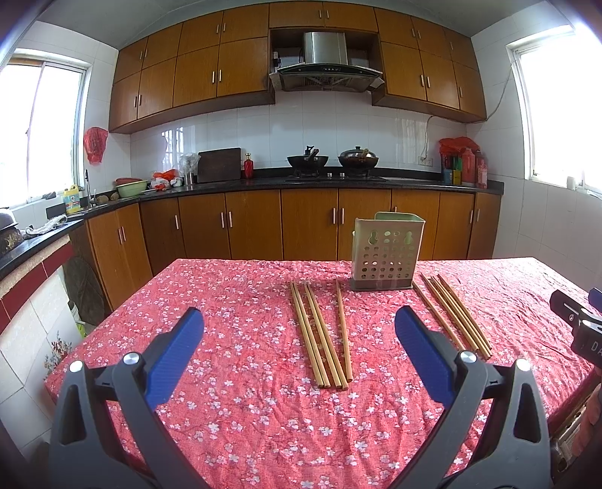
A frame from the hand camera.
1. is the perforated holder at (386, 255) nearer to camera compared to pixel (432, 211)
Yes.
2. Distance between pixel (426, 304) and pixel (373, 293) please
Around 0.4 ft, point to point.
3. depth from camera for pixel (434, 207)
The camera is 4.9 ft from pixel (434, 207).
